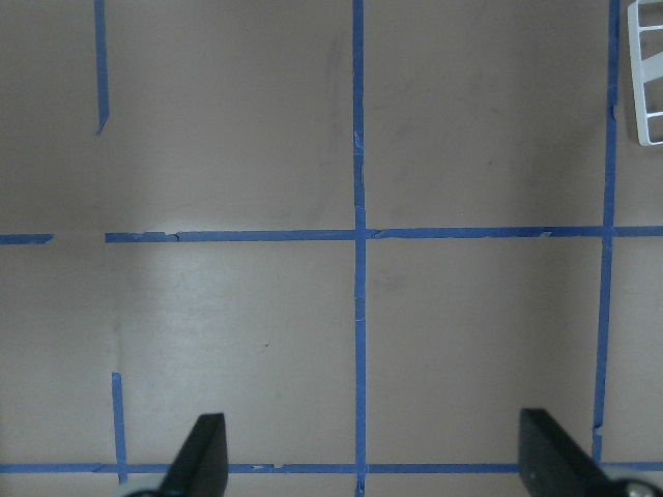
[request] Kindly provide the distance between the spot at <179, 34> and the spot at <199, 117>. In inches, please. Return JSON.
[reply] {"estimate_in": 3.1}
[request] Any idea how far the spot at <568, 479> is from the spot at <493, 385>, in inches? Return JSON.
[reply] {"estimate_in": 15.3}
[request] Find the distance between the spot at <16, 475> and the camera. In inches, please. Return JSON.
[reply] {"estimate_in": 19.6}
[request] what is distance of the spot at <160, 146> to the camera
In inches, please. Return JSON.
[reply] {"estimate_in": 18.2}
[request] The spot at <568, 479> vs the spot at <199, 117>: is the first one nearer the camera? Return JSON.
[reply] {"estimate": true}
